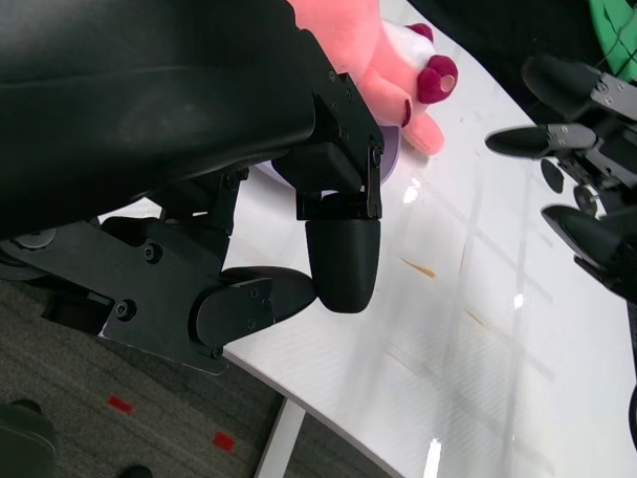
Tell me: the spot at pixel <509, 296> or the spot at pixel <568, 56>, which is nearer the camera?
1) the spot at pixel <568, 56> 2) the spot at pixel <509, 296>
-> 2
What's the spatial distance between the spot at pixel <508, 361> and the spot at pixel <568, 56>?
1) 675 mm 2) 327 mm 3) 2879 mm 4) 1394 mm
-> 1
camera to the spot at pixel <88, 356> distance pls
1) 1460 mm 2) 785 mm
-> 2
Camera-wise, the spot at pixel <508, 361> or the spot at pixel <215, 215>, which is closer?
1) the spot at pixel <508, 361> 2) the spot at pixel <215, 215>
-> 2
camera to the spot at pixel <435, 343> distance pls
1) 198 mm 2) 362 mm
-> 2
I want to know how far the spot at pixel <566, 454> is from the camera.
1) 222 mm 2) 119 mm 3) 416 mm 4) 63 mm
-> 3
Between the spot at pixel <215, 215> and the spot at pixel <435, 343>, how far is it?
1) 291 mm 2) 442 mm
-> 1
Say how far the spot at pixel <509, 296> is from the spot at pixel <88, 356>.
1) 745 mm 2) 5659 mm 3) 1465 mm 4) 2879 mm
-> 1
